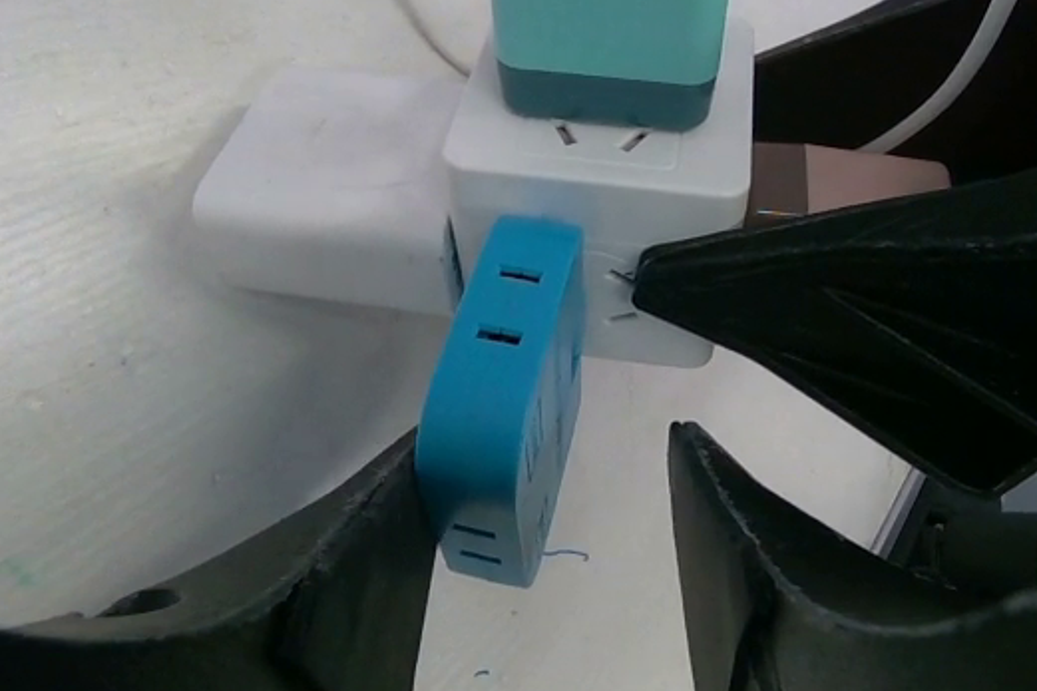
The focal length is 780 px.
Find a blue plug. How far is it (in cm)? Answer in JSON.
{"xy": [508, 393], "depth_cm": 12.2}
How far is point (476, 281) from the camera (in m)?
0.135
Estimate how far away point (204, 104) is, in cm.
19.6
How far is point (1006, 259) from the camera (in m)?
0.119
